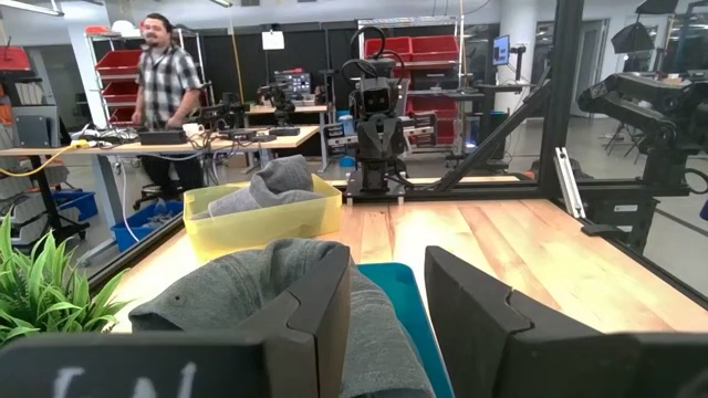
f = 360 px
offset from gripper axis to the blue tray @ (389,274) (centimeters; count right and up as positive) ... (2.1, -13.0)
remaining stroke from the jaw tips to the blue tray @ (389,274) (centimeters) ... 20.8
